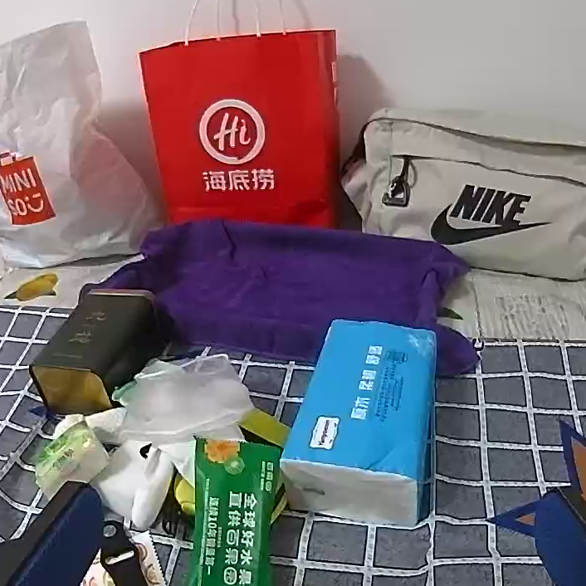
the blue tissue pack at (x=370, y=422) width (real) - 9.1 centimeters.
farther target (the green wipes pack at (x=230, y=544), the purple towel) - The purple towel.
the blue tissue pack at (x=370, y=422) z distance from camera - 32.9 centimeters.
